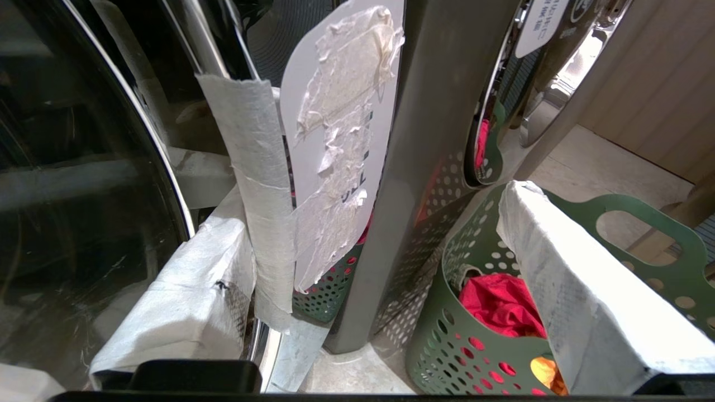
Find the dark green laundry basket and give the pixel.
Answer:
(464,340)

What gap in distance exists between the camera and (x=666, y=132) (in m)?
0.74

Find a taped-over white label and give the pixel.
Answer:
(334, 140)

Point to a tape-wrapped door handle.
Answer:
[262,223]
